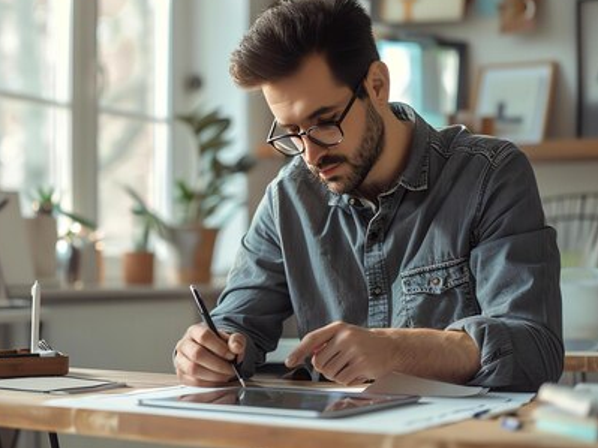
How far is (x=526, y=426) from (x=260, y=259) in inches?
41.1

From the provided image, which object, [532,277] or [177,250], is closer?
[532,277]

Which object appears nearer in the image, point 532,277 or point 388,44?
point 532,277

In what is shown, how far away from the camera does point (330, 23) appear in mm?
2122

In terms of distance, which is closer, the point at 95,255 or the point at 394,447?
the point at 394,447

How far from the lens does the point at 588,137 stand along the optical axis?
4.38 metres

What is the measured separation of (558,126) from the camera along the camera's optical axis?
4.47m

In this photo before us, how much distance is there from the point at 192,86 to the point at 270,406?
3372mm

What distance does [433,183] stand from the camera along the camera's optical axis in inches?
83.8

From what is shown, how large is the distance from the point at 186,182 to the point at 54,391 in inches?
115

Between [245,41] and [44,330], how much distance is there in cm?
160

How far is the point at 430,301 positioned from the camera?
207 centimetres

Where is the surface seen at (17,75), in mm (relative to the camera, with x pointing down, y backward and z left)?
(-469, -3905, 890)

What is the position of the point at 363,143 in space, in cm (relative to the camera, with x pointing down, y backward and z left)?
(-14, -211, -11)

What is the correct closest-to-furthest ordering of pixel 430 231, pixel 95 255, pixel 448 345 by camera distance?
pixel 448 345 < pixel 430 231 < pixel 95 255

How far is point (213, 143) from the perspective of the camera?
429 centimetres

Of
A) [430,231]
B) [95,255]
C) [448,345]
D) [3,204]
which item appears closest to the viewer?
[448,345]

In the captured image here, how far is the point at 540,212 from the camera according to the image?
2038 mm

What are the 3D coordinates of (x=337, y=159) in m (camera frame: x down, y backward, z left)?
(-0.11, -2.08, -0.06)

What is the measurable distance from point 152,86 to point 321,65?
2592 millimetres

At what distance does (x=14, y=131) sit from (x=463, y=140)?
2.09 meters

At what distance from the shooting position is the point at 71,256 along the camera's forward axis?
3.87m

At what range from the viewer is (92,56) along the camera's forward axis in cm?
418
